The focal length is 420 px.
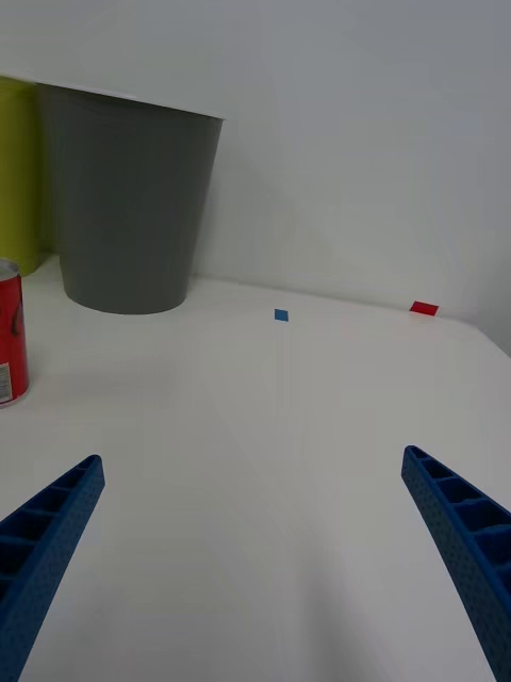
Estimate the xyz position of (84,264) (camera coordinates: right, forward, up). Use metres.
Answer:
(-0.188, 0.471, 0.090)

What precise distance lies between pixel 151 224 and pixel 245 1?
305mm

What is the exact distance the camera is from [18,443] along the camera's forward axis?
0.943 ft

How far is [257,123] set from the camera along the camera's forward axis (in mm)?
565

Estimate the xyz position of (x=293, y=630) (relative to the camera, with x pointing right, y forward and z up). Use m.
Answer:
(0.021, 0.208, -0.144)

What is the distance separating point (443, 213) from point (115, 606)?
63.9cm

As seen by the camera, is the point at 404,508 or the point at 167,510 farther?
the point at 404,508

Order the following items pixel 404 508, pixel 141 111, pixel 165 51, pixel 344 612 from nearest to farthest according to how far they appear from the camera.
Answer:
pixel 344 612 < pixel 404 508 < pixel 141 111 < pixel 165 51

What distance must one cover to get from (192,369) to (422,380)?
26.6 cm

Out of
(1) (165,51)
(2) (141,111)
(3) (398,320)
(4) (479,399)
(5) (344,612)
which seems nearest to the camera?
(5) (344,612)

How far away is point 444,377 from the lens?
50.0cm

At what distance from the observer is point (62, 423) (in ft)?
1.026

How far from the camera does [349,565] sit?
0.247 meters

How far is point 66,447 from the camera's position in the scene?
0.292 metres

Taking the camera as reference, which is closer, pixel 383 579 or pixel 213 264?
pixel 383 579

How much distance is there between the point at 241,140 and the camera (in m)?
0.576

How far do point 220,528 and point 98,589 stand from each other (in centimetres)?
7.6

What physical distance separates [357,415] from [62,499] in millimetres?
312

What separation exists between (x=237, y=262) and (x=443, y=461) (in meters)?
0.426

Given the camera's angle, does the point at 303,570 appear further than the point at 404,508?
No

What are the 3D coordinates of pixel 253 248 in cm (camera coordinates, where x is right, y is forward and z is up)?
(0.4, 65.2, 14.8)

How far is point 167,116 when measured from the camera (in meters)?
0.396

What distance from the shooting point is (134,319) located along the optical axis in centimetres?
49.5
